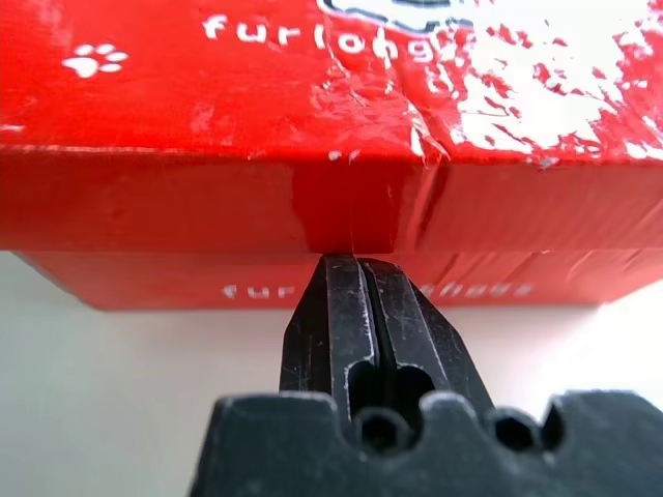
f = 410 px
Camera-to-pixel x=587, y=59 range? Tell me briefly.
9.5cm from the camera.

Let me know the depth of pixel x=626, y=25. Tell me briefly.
Depth: 10.2cm.

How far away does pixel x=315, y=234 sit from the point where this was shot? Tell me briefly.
Approximately 8.8cm.

